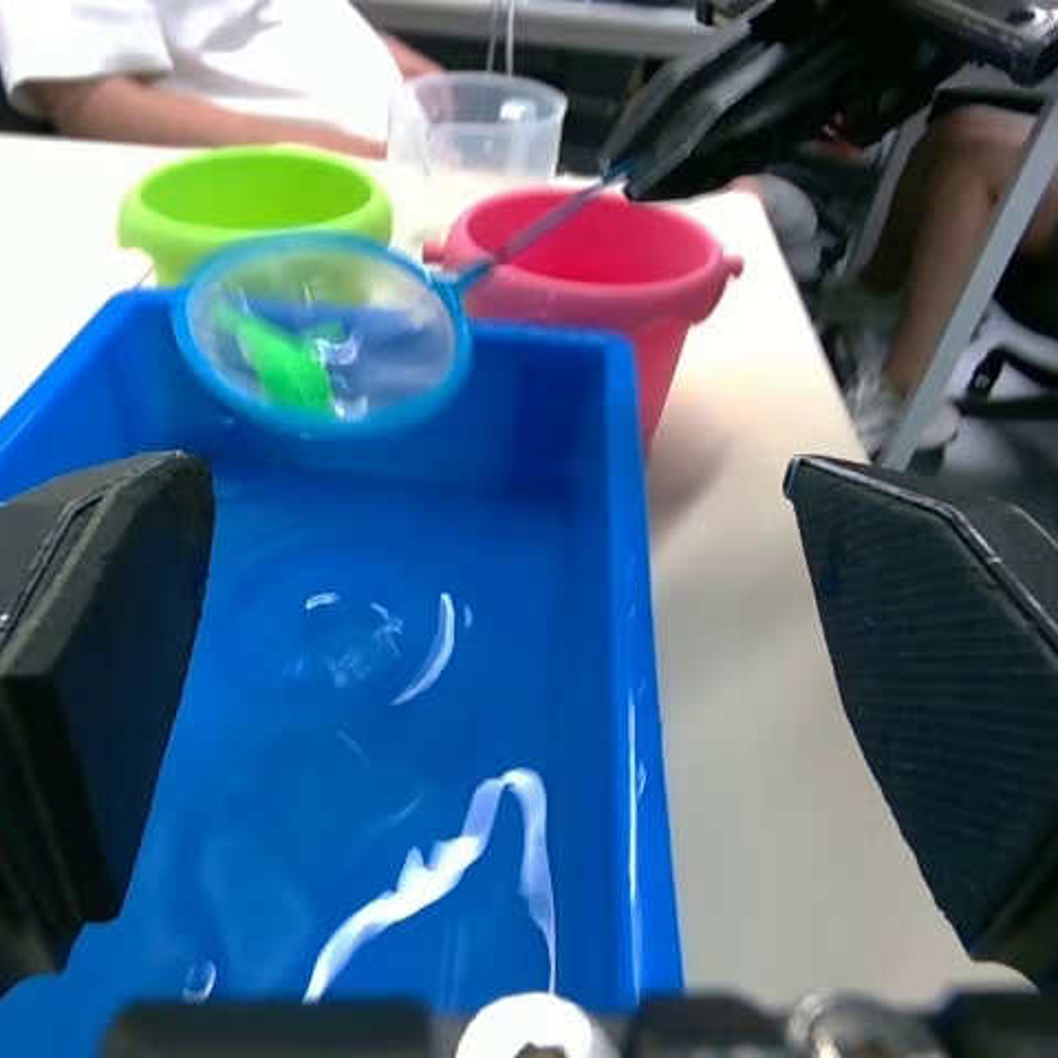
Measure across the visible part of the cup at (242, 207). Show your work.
Physical size ≈ 10.4 cm
Edge pixels: (116, 231), (378, 182)
Size in pixels = sqrt((378 - 116)^2 + (231 - 182)^2) = 267 px
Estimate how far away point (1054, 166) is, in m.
1.06
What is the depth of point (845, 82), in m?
0.22
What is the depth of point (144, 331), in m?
0.30
